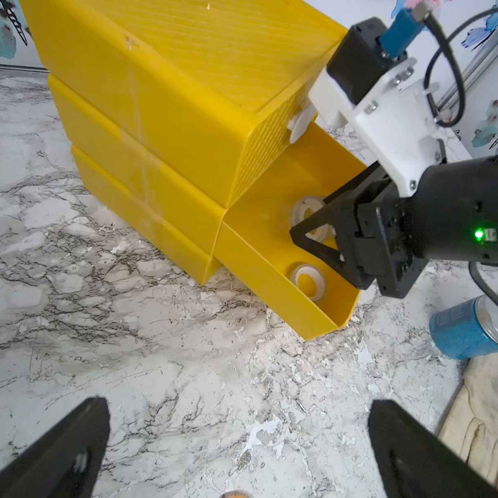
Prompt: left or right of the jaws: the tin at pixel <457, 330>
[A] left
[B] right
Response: [B]

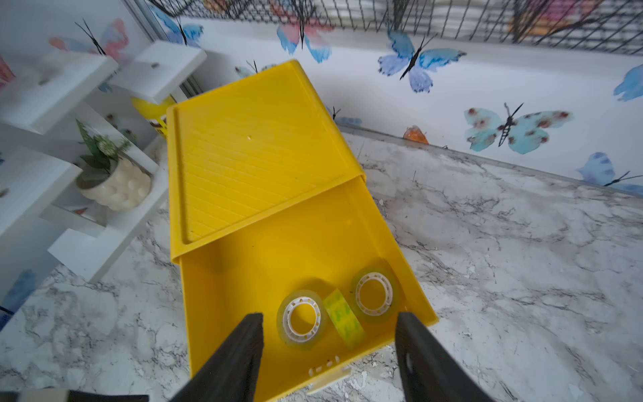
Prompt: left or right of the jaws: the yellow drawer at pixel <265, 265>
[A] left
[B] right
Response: [A]

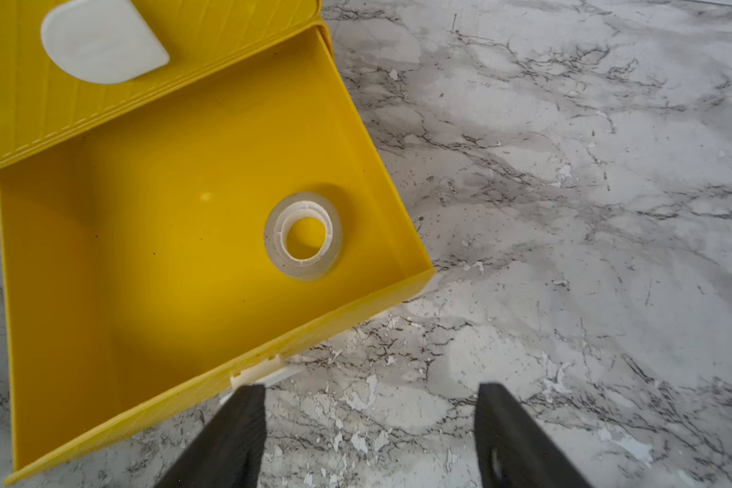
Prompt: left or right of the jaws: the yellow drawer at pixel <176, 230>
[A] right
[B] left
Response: [B]

